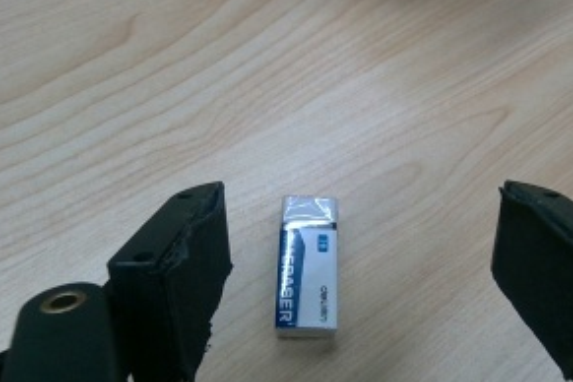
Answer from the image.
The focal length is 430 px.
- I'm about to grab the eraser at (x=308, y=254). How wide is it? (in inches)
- 0.7 in
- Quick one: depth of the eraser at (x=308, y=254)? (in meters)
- 0.127 m
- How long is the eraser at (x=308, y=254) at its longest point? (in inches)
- 1.7 in
